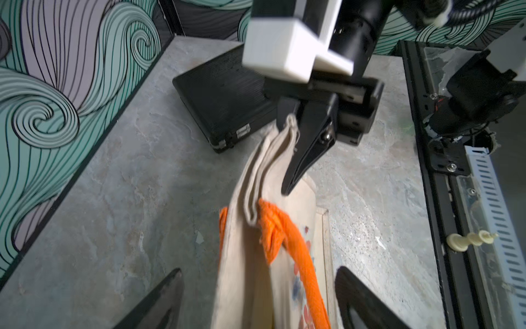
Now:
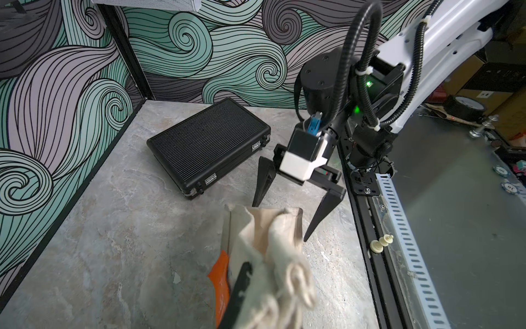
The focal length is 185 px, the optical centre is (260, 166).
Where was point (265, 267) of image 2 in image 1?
moved
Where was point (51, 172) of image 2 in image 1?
[76, 107]
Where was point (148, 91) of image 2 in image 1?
[178, 26]
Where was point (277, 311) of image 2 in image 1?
moved
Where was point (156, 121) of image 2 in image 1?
[185, 60]
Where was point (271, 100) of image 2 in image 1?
hidden
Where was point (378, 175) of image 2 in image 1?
[469, 148]
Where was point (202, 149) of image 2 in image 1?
[235, 94]
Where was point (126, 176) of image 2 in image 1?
[151, 120]
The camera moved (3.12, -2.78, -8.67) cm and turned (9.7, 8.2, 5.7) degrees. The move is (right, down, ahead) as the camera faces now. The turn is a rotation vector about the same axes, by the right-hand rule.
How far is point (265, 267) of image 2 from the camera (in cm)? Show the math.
In image 1: it moved, so can't triangulate
Estimated depth ~ 8.2 cm
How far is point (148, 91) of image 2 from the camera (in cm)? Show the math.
In image 1: (178, 26)
Lens distortion: small, but non-square pixels can throw off triangulation
Estimated depth ~ 74.1 cm
